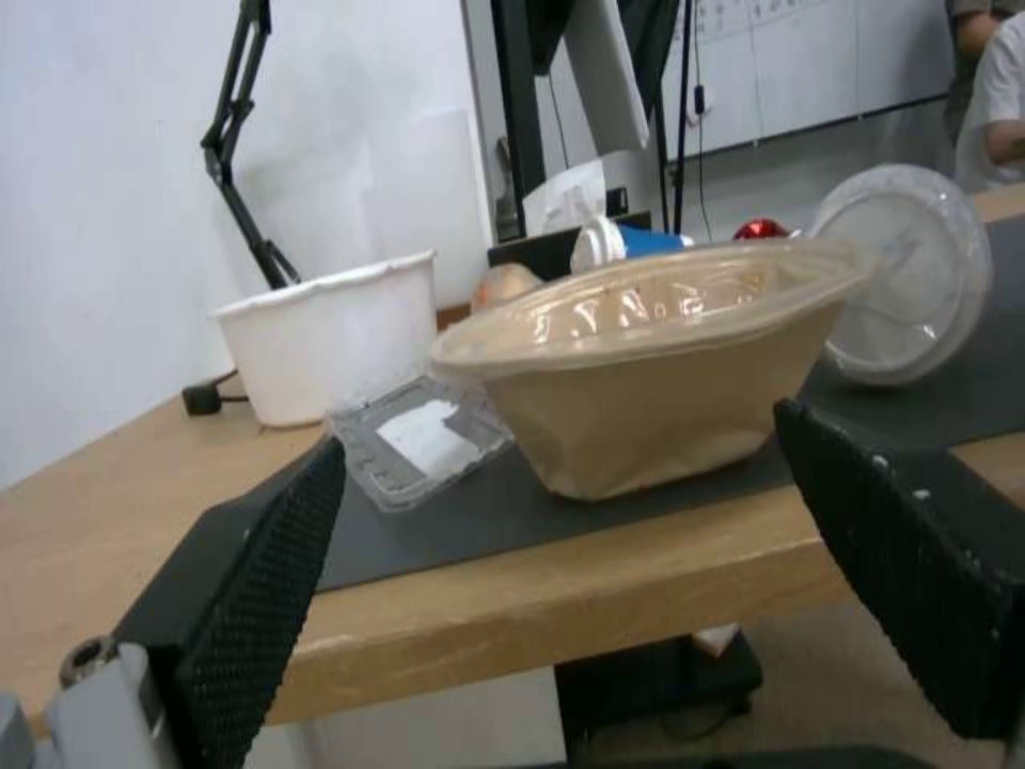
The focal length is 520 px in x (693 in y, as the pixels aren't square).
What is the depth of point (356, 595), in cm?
22.0
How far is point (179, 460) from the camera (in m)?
0.46
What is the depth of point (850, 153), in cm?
284.3
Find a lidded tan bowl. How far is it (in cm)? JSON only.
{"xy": [652, 364], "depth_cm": 19.2}
